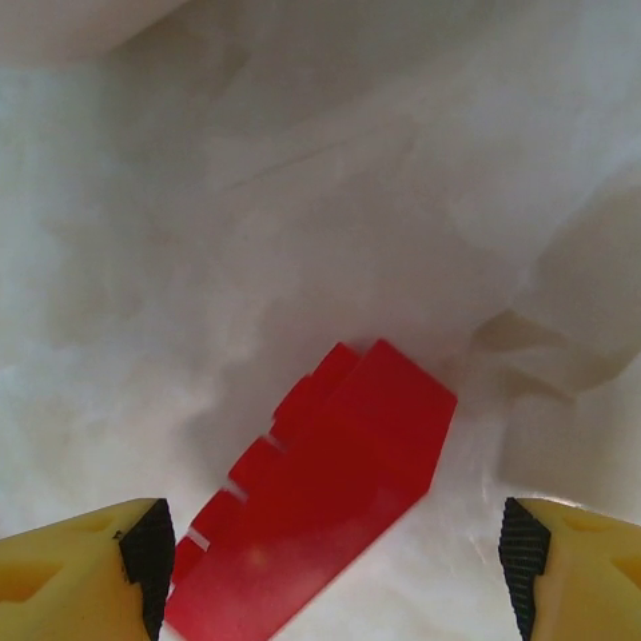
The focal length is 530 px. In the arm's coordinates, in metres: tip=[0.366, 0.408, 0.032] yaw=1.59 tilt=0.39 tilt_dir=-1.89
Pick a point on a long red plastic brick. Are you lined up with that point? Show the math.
Long red plastic brick: pixel (322, 534)
Going straight down, the gripper lands at: (338, 524)
Offset right in the image ~ 0.001 m
Offset up in the image ~ 0.006 m
Image right, in the arm's axes = (cos(yaw), sin(yaw)) = (cos(1.59), sin(1.59)) = (-0.019, 1.000)
Image up, in the arm's axes = (-sin(yaw), cos(yaw)) = (-1.000, -0.019)
Move = offset right * image right + offset up * image up = 0.001 * (-0.019, 1.000) + 0.006 * (-1.000, -0.019) = (-0.006, 0.001) m
New position = tip + move = (0.366, 0.408) + (-0.006, 0.001) = (0.360, 0.409) m
Length of the move = sqrt((-0.006)**2 + 0.001**2) = 0.006 m
Lined up (within 0.02 m)? 0.006 < 0.02, so yes
